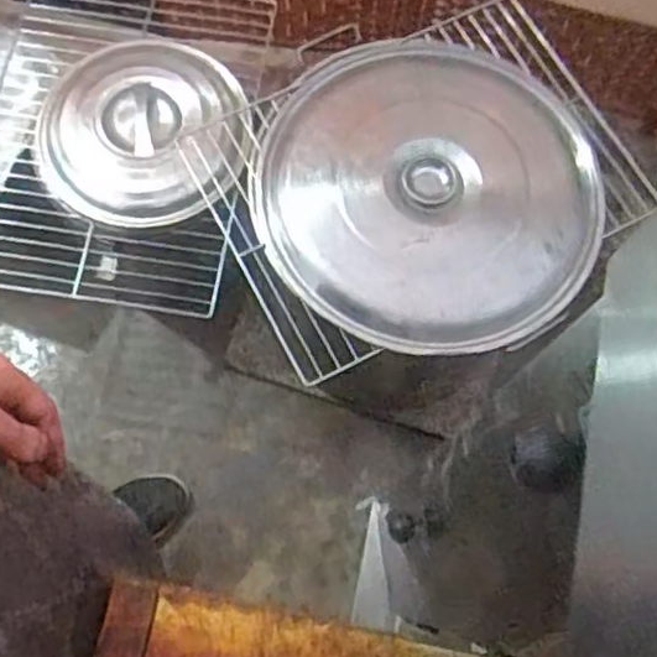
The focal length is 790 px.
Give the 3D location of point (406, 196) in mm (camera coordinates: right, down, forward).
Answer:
(103, -176, 1044)

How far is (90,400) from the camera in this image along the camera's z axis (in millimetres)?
1434

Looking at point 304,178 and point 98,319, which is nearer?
point 304,178

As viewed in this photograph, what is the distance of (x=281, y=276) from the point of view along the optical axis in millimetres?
1027

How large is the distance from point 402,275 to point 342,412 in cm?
47.9

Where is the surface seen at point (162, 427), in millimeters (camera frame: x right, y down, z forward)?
(-299, 178, 1431)

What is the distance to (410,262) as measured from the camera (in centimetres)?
101.5

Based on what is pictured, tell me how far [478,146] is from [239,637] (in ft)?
2.429

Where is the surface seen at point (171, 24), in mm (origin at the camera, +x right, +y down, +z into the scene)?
(-257, -498, 1278)

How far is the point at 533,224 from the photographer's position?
100.8cm

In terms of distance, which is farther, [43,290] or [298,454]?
[298,454]

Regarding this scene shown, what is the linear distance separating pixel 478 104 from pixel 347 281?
0.993ft

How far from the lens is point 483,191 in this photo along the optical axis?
3.368ft

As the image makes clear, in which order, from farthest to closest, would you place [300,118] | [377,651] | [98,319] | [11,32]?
[98,319] → [11,32] → [300,118] → [377,651]

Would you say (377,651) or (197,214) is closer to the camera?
(377,651)

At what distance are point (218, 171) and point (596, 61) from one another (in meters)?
0.713

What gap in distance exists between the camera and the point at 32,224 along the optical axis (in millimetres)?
1156

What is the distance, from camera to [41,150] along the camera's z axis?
46.71 inches

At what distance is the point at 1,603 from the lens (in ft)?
1.292

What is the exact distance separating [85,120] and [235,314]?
45.0cm

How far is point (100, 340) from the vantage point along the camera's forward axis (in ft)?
4.857

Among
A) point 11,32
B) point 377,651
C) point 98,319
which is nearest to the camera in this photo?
point 377,651

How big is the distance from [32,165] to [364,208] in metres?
0.513
